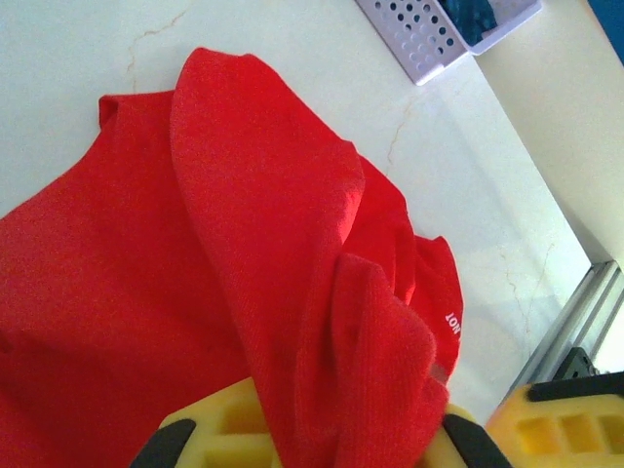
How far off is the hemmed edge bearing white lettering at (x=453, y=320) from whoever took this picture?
Maybe 36 cm.
